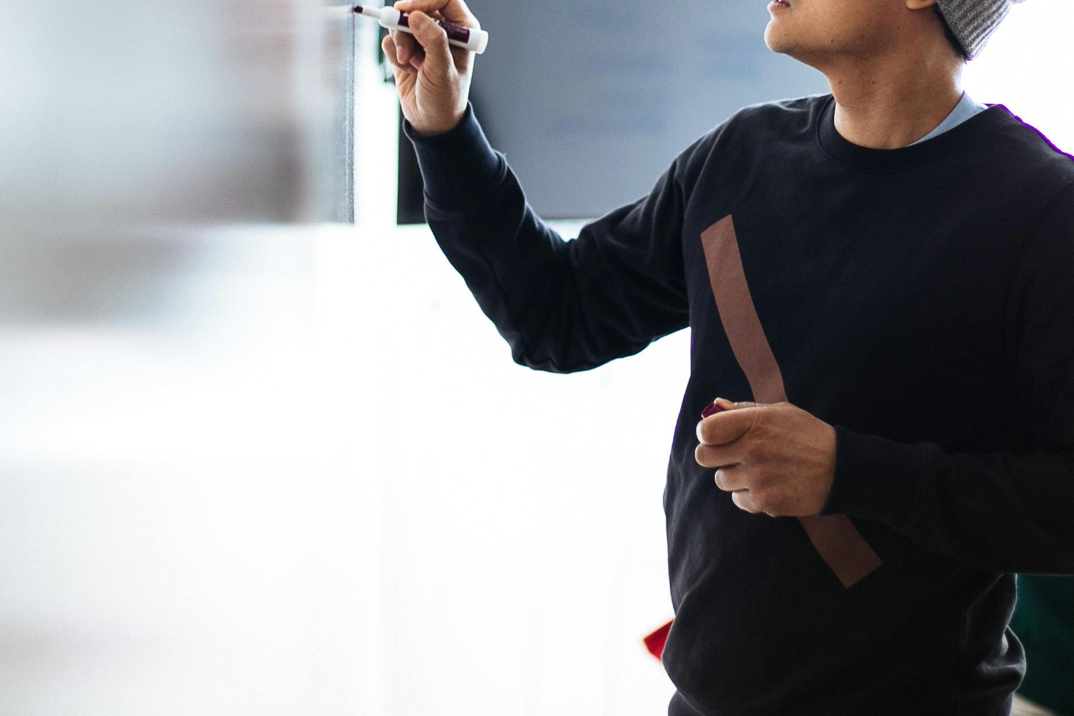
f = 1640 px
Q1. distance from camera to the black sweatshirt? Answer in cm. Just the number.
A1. 135

